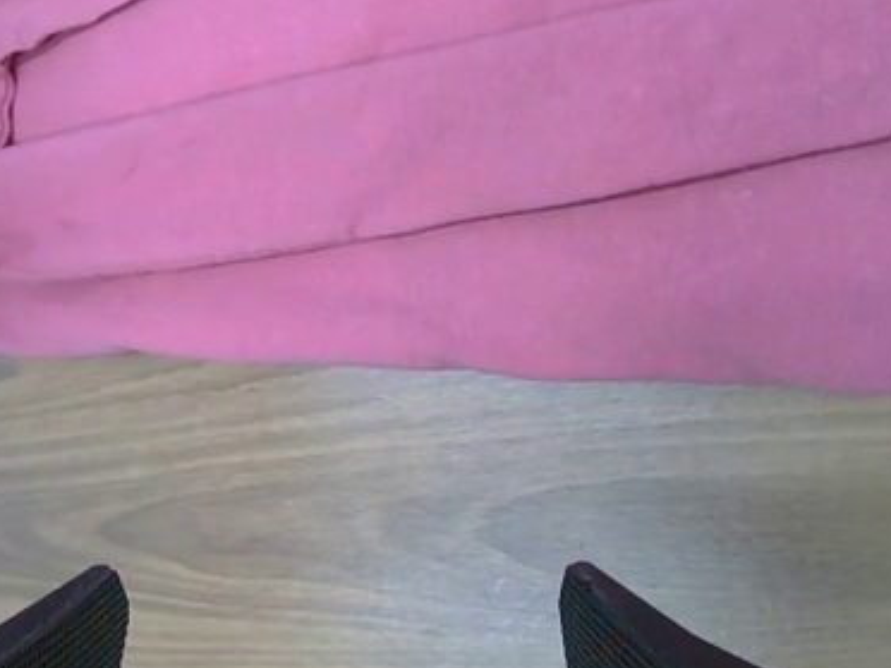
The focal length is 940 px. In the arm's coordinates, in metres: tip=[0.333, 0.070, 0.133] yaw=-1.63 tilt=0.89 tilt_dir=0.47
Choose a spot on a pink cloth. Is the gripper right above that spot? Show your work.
Pink cloth: at (556, 130)
Where the gripper would land: (594, 480)
Offset right in the image: about -0.010 m
Offset up in the image: about 0.090 m
Image right, in the arm's axes = (cos(yaw), sin(yaw)) = (cos(-1.63), sin(-1.63)) = (-0.059, -0.998)
Image up, in the arm's axes = (-sin(yaw), cos(yaw)) = (0.998, -0.059)
Move = offset right * image right + offset up * image up = -0.010 * (-0.059, -0.998) + 0.090 * (0.998, -0.059) = (0.090, 0.005) m
Goal = tip + move = (0.333, 0.070) + (0.090, 0.005) = (0.423, 0.075) m
Distance to move = sqrt(0.090^2 + 0.005^2) = 0.090 m
Lined up (within 0.02 m)? 0.090 >= 0.02, so no
